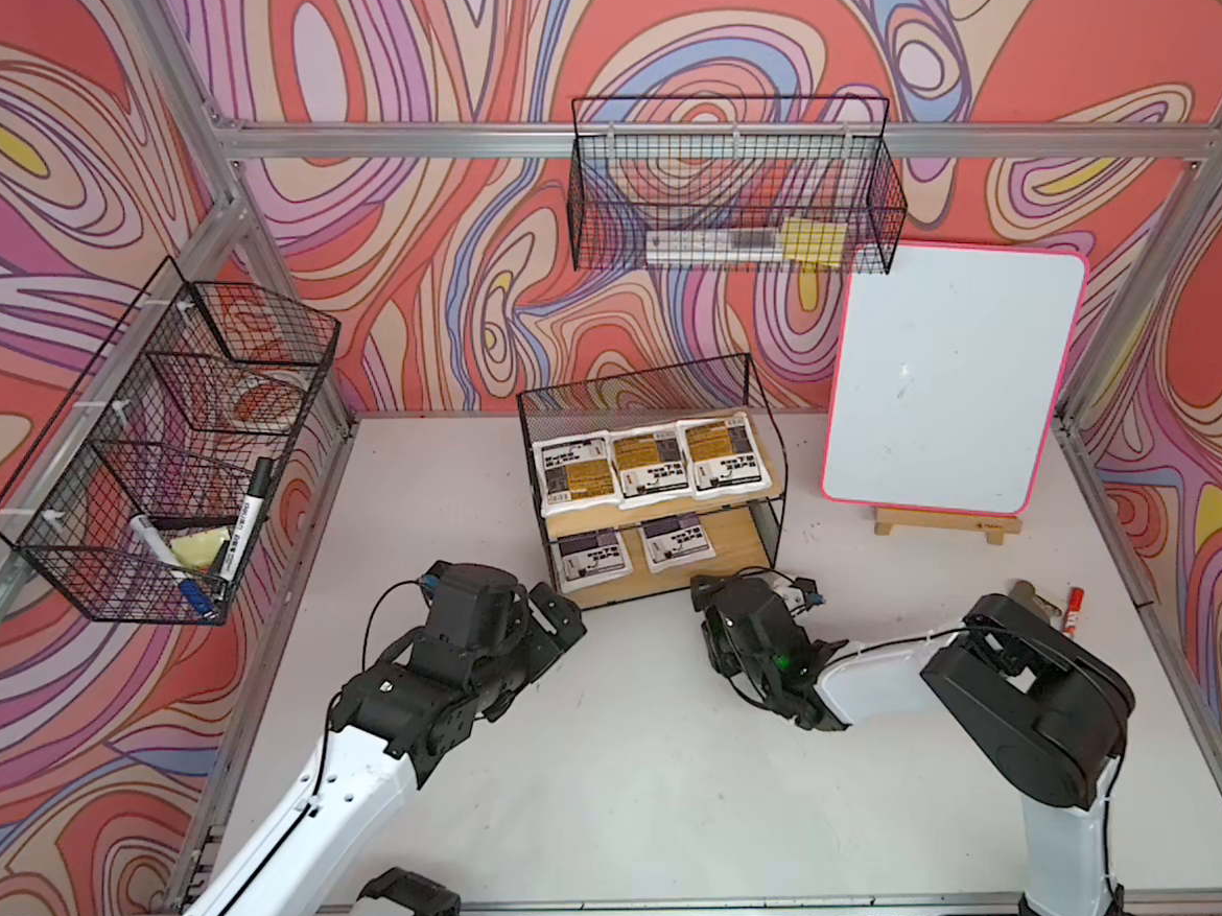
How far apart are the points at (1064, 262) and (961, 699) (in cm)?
61.0
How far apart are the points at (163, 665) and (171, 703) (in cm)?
4.6
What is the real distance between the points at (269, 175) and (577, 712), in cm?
76.7
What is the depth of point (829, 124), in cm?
92.5
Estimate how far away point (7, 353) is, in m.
0.645
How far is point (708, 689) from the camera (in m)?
0.910
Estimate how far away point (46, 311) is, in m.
0.685
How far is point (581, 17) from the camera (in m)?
0.839
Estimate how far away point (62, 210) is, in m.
0.700
